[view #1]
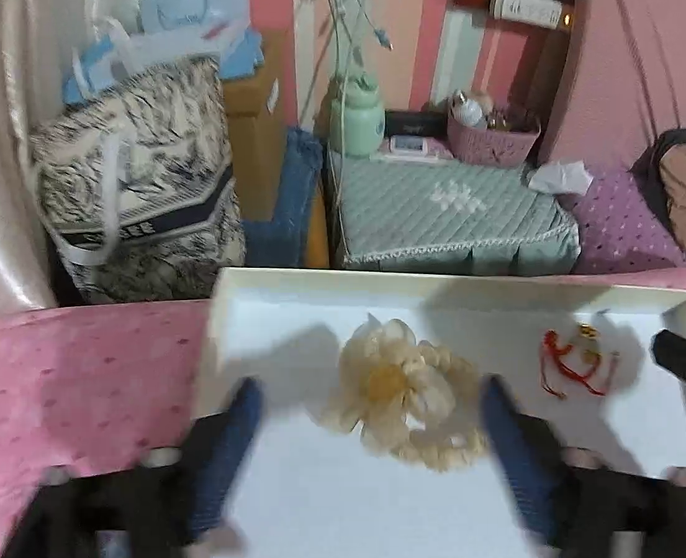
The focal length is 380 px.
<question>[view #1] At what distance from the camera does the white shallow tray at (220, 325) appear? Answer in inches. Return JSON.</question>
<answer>{"result_in": 7.4}</answer>
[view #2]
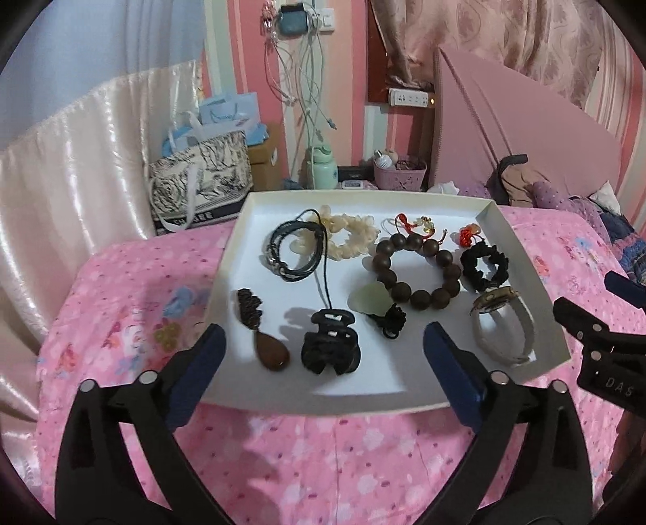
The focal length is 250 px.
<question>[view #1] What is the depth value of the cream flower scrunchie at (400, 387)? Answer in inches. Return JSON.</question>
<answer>{"result_in": 6.7}</answer>
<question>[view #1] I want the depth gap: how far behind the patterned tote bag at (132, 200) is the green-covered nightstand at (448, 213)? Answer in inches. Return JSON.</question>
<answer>{"result_in": 11.9}</answer>
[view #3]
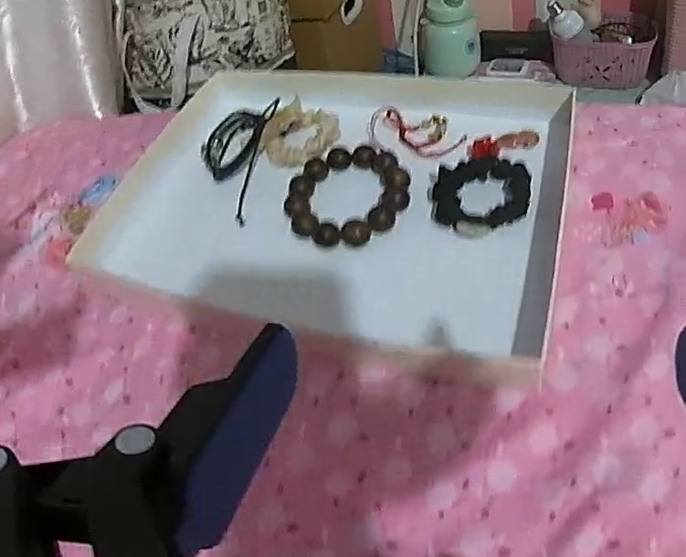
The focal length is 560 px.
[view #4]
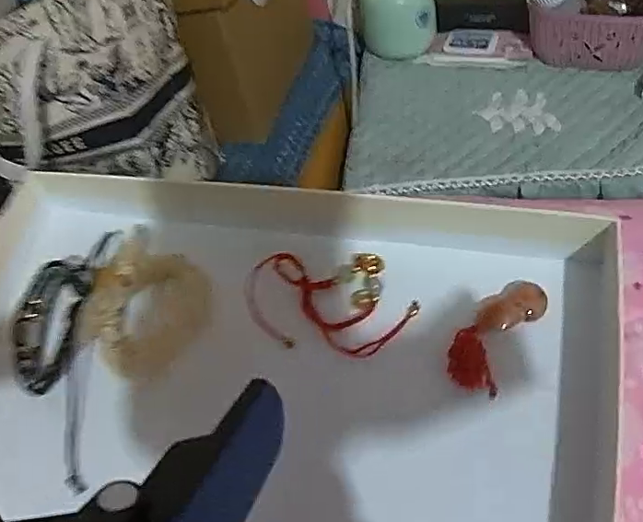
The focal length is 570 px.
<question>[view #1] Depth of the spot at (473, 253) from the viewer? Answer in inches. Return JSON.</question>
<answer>{"result_in": 25.1}</answer>
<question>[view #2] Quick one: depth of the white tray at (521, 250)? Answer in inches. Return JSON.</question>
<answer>{"result_in": 8.8}</answer>
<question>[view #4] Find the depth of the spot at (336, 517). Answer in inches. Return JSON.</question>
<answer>{"result_in": 8.1}</answer>
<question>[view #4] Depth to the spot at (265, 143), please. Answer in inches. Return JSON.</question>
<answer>{"result_in": 30.4}</answer>
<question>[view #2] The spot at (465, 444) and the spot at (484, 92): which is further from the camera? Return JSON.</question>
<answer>{"result": "spot at (484, 92)"}</answer>
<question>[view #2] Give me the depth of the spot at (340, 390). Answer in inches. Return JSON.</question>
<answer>{"result_in": 6.8}</answer>
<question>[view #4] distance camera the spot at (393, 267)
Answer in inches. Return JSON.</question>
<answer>{"result_in": 10.0}</answer>
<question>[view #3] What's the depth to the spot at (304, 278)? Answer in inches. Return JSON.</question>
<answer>{"result_in": 14.4}</answer>
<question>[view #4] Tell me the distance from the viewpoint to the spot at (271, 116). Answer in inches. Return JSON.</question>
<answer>{"result_in": 30.8}</answer>
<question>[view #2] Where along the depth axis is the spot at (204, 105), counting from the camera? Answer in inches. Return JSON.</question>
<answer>{"result_in": 25.0}</answer>
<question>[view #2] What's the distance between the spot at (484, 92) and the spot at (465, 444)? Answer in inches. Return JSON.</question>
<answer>{"result_in": 39.3}</answer>
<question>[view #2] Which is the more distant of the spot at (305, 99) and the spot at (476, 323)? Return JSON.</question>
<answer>{"result": "spot at (305, 99)"}</answer>
